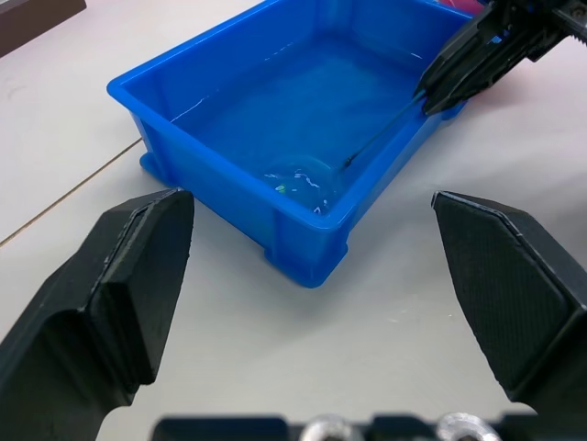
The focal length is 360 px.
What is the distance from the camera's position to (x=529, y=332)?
63 mm

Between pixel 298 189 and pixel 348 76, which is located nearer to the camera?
pixel 298 189

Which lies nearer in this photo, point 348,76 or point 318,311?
point 318,311

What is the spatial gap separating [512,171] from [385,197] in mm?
122

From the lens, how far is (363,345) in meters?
0.220

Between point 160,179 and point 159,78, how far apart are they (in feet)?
0.246

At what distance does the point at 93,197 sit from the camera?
0.917 feet

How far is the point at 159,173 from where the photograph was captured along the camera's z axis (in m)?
0.278

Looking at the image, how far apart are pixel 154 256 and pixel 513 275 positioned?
6.8 centimetres

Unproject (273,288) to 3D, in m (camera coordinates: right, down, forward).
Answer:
(-0.012, 0.045, 0.241)

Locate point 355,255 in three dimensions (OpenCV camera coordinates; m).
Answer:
(0.045, 0.026, 0.256)

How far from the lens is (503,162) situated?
315 millimetres

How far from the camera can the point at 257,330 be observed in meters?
0.223

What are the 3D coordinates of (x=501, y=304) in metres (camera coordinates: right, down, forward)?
(0.041, 0.017, 0.070)

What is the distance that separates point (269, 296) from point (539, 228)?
0.610 ft

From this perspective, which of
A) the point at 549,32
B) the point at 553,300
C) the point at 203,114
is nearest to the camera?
the point at 553,300

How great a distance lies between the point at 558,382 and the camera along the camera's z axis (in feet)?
0.200

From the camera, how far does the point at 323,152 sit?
0.292 metres

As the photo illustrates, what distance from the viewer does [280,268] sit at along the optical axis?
9.67 inches

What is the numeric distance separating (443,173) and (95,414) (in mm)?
301

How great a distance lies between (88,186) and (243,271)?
0.491ft

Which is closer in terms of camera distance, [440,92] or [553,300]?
[553,300]

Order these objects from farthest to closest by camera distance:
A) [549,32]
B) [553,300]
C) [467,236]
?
[549,32] > [467,236] > [553,300]
